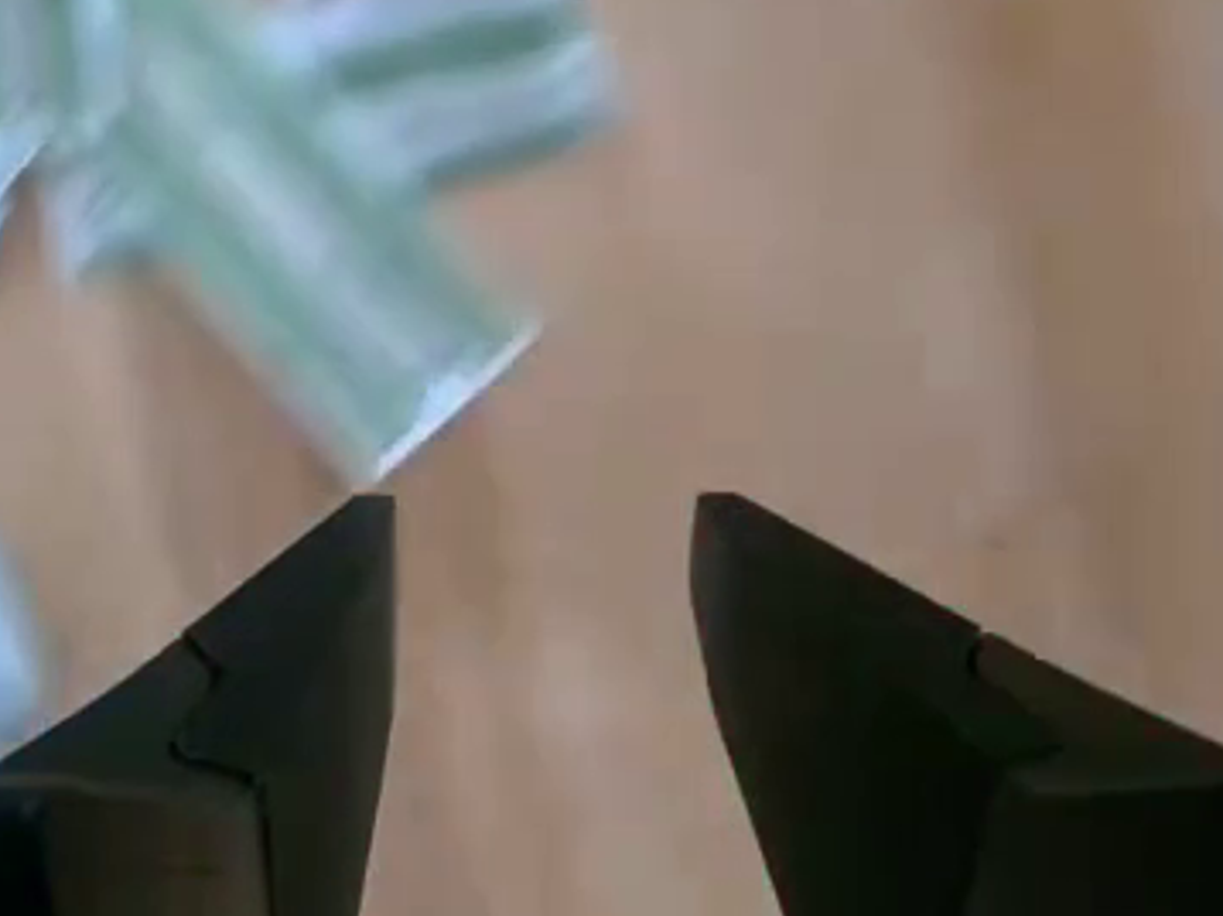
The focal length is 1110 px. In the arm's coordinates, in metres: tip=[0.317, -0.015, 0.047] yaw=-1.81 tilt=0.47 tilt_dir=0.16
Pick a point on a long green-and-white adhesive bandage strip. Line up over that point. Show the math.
Long green-and-white adhesive bandage strip: pixel (322, 278)
Where the gripper would land: (598, 493)
Error right in the picture: about -0.043 m
Error up in the picture: about 0.033 m
Picture right, in the arm's axes = (cos(yaw), sin(yaw)) = (cos(-1.81), sin(-1.81)) = (-0.237, -0.972)
Picture up, in the arm's axes = (-sin(yaw), cos(yaw)) = (0.972, -0.237)
Move = error right * picture right + error up * picture up = -0.043 * (-0.237, -0.972) + 0.033 * (0.972, -0.237) = (0.042, 0.034) m
Goal = tip + move = (0.317, -0.015) + (0.042, 0.034) = (0.359, 0.019) m
Distance to move = sqrt(0.042^2 + 0.034^2) = 0.054 m
Lined up before the move (within 0.02 m)? 0.054 >= 0.02, so no
